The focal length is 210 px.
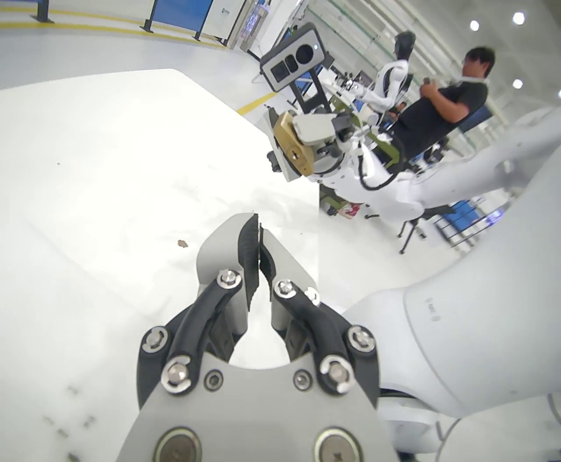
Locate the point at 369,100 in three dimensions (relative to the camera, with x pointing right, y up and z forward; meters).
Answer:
(1.045, 1.339, 2.041)

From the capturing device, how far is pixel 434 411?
299 mm

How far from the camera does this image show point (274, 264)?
0.341 ft

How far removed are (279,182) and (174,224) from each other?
33.4 centimetres

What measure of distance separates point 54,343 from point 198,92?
0.689m

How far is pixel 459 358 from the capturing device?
0.867ft

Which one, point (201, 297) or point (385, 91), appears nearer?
point (201, 297)

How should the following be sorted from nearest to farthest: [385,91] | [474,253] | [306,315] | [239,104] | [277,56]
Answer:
[306,315] < [277,56] < [474,253] < [385,91] < [239,104]

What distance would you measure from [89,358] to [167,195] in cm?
22.6

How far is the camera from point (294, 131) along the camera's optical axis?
6.25 inches

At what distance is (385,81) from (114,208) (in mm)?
2687

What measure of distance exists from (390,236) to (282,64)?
10.468 feet

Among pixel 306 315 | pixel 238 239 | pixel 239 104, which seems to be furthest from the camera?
pixel 239 104

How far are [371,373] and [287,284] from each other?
42mm

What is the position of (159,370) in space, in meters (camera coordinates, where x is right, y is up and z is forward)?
(-0.034, -0.044, 0.064)

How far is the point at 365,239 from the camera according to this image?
7.797 ft

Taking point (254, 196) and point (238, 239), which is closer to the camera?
point (238, 239)

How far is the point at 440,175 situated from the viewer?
0.427 meters

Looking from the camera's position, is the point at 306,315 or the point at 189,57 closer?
the point at 306,315

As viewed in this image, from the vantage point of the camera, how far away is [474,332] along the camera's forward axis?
257mm

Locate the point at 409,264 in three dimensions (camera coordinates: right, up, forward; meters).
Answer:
(1.908, -0.420, 2.710)

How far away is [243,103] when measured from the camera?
2898 mm

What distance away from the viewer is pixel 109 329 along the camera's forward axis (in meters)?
0.183
